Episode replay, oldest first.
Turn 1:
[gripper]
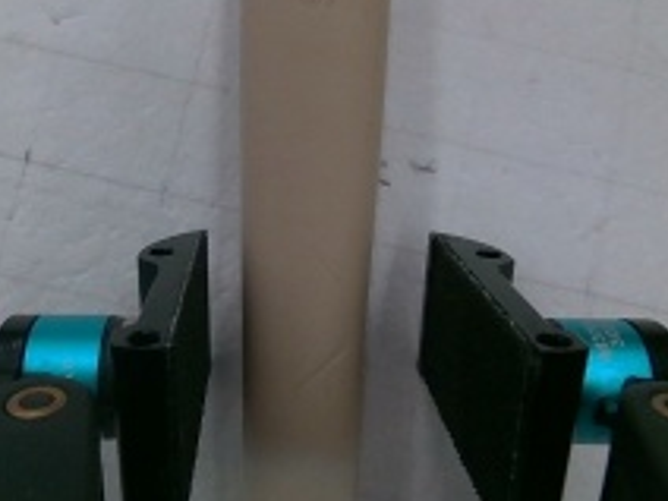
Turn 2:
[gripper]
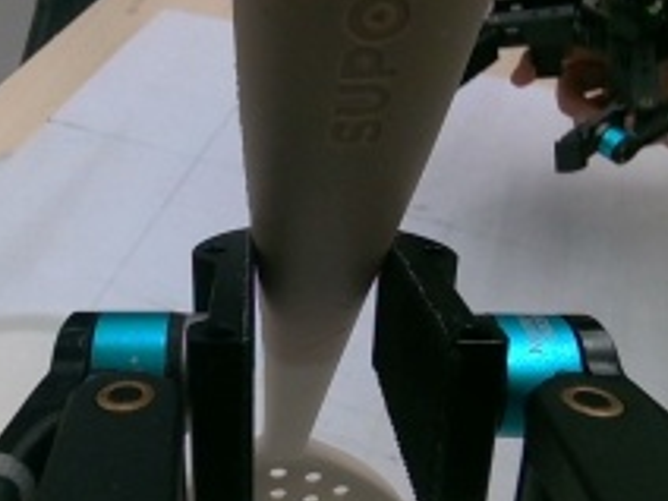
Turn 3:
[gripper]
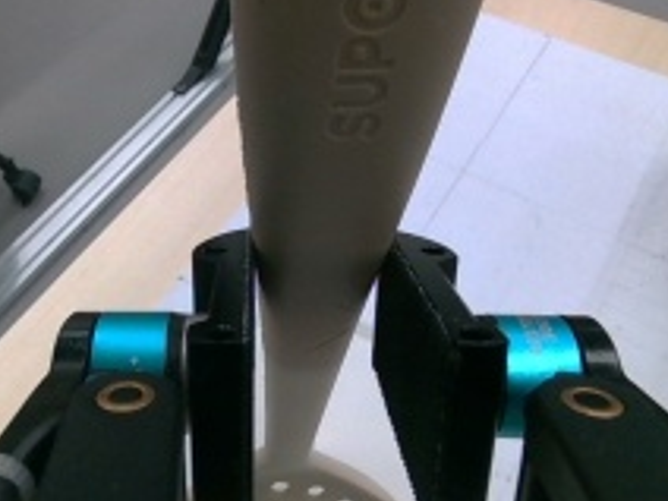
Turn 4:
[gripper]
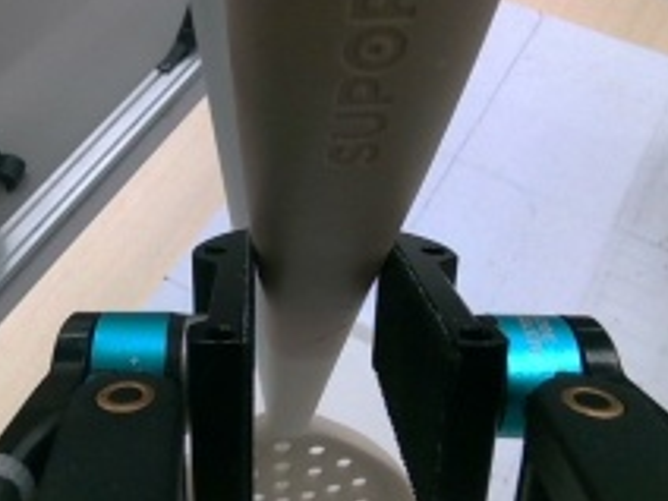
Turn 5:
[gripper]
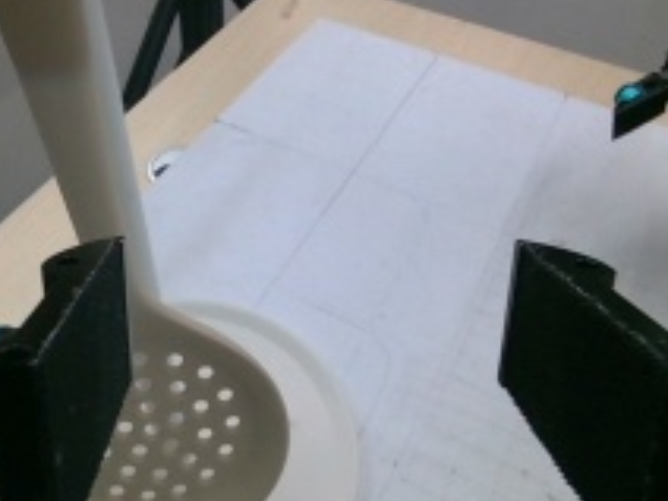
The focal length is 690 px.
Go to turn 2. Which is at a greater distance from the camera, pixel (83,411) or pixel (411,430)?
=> pixel (411,430)
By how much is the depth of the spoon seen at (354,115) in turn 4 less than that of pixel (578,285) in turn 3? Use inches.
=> 17.1 inches
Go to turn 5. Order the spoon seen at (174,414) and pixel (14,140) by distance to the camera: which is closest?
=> the spoon seen at (174,414)
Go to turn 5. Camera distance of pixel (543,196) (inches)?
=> around 22.1 inches
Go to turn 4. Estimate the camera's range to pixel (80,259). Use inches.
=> around 19.1 inches
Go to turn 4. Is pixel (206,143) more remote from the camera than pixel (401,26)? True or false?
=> true
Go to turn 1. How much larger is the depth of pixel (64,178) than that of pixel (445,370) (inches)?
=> around 0.8 inches
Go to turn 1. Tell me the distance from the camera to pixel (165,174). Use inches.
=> around 4.4 inches
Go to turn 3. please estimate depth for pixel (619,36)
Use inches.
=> around 26.7 inches
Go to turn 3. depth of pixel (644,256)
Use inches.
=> around 20.6 inches
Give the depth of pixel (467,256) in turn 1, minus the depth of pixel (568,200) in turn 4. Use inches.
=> -17.3 inches
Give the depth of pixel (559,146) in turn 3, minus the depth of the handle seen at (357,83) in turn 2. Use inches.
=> 20.2 inches
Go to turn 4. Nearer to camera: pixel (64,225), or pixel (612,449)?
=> pixel (612,449)
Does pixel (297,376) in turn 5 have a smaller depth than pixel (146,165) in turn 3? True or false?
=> true
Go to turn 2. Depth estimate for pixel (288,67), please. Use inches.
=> around 2.6 inches
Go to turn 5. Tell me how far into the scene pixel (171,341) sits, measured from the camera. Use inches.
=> around 9.9 inches
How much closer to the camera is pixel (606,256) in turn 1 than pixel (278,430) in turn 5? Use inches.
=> 5.5 inches
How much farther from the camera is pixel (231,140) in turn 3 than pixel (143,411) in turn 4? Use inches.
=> 20.6 inches
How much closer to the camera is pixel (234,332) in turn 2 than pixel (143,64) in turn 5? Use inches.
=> 54.8 inches
